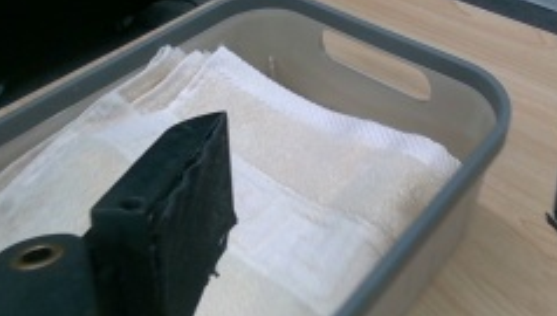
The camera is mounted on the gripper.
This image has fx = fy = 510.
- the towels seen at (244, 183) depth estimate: 260 mm.
